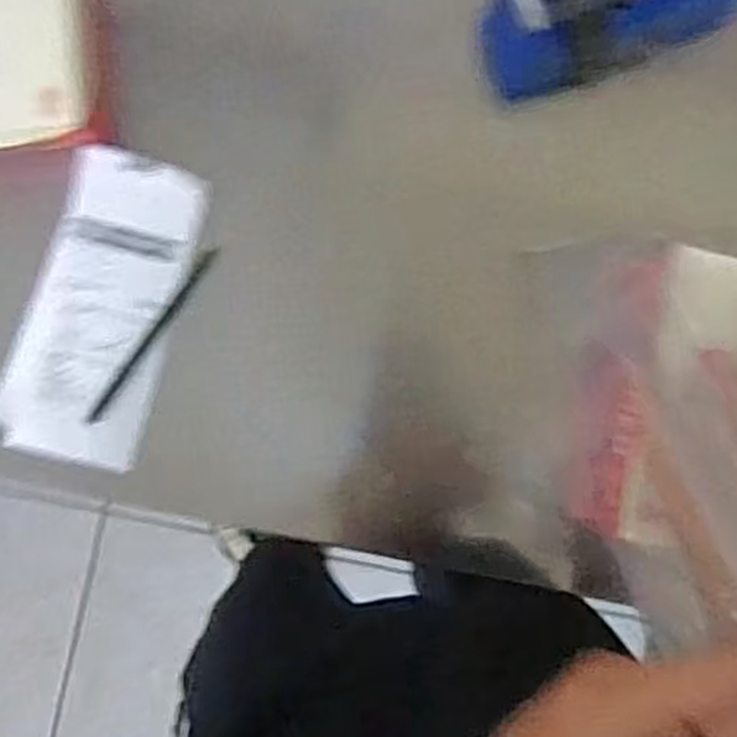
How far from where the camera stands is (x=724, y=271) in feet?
1.722

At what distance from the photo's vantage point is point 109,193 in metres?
0.578

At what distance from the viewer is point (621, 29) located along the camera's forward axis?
1.744 feet

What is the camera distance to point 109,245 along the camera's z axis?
0.586 metres

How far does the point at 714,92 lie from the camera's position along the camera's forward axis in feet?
2.000

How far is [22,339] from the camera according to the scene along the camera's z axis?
0.591 m

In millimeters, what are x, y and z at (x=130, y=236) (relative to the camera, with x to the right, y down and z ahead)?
(-153, -88, 584)

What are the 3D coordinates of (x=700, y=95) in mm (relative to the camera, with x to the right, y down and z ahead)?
(237, -196, 616)

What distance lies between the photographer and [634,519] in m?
0.513

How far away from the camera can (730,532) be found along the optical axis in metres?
0.511

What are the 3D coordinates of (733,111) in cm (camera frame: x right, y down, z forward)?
(25.7, -18.2, 60.7)

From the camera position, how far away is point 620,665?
10.18 inches
